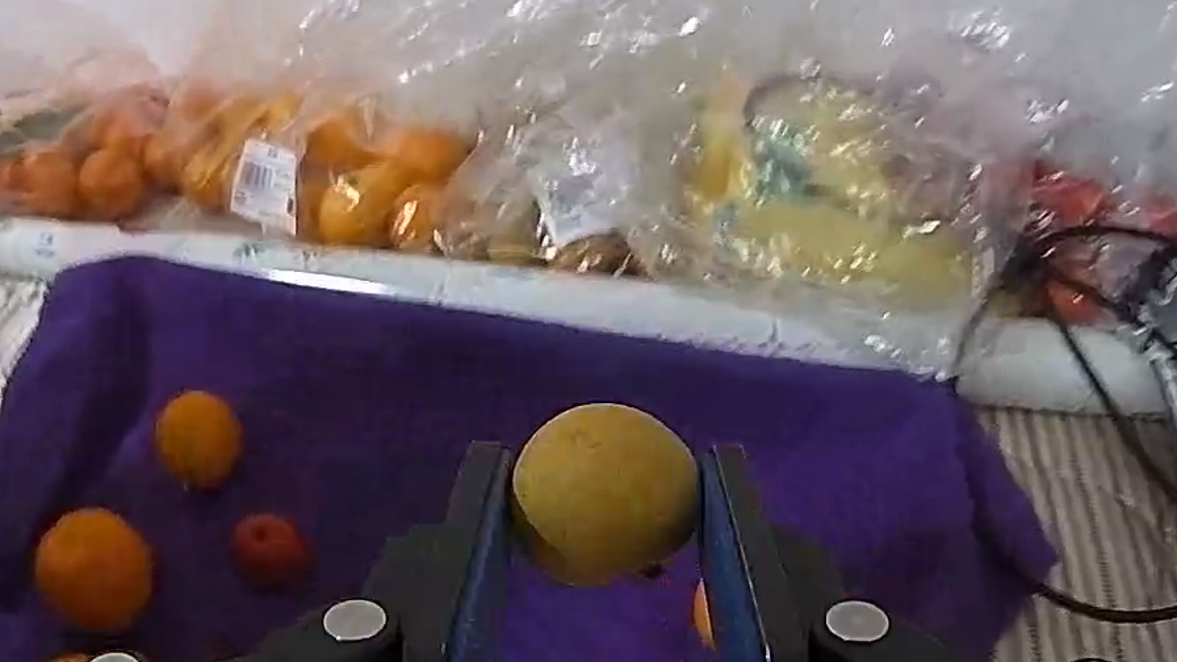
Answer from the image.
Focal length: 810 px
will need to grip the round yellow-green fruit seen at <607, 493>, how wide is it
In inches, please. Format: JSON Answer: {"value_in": 1.0}
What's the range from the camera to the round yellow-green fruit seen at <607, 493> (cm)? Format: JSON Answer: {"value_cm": 10.5}
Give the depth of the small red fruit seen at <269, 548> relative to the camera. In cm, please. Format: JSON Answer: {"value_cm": 21.9}
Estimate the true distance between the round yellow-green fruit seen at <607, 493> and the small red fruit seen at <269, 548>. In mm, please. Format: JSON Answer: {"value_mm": 163}
